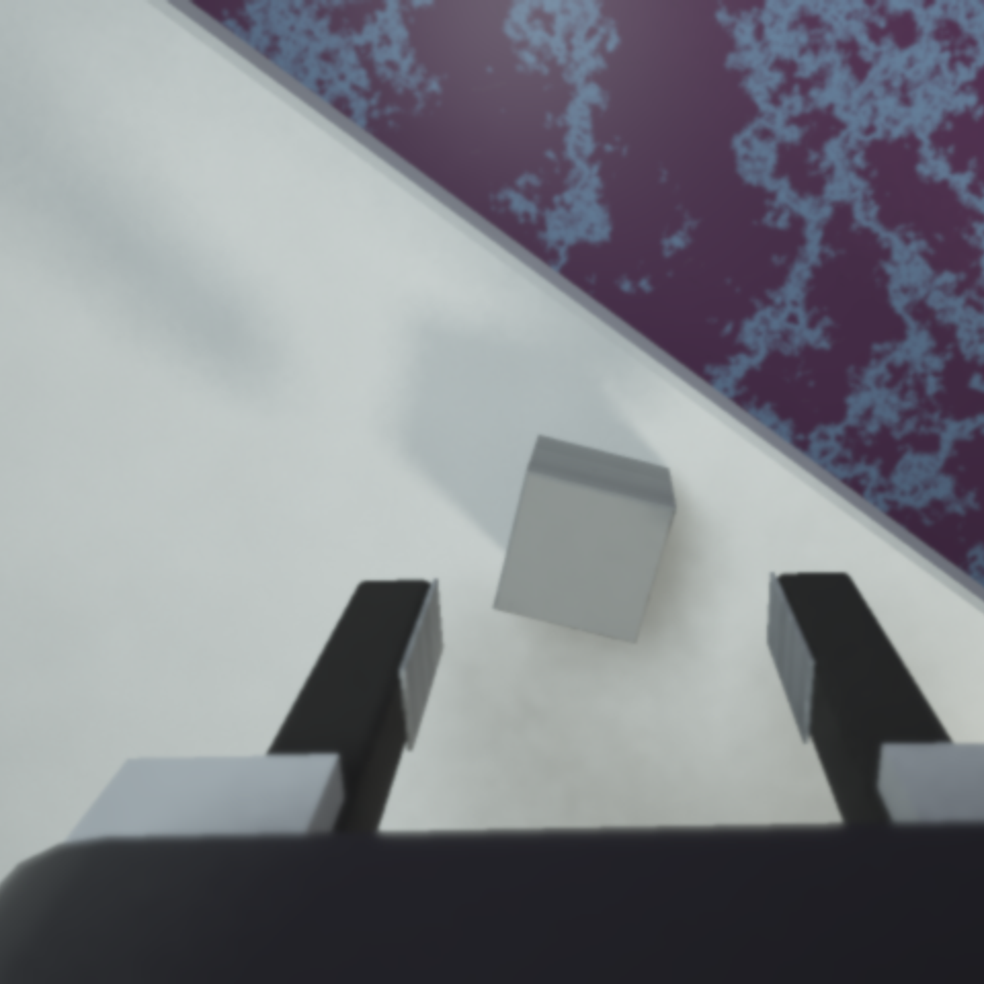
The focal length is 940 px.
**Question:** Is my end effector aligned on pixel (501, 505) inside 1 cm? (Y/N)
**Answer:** N.

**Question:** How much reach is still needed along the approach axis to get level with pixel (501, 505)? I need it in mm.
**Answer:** 41 mm.

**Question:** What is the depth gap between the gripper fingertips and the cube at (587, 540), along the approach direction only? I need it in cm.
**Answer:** 1.2 cm.

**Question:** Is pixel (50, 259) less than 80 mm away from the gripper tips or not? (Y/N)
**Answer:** N.

